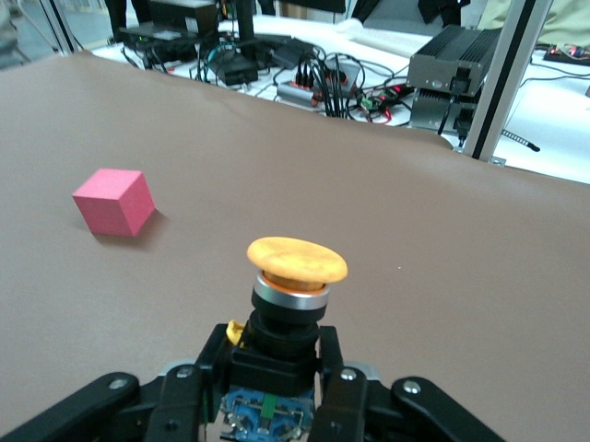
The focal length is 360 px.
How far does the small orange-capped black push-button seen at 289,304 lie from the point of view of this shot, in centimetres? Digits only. 12
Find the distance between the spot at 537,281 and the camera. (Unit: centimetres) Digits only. 37
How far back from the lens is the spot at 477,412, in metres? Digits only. 0.28
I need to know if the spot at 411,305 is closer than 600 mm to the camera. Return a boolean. True
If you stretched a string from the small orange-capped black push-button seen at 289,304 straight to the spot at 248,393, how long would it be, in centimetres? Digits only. 4
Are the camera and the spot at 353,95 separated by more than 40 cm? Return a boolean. True
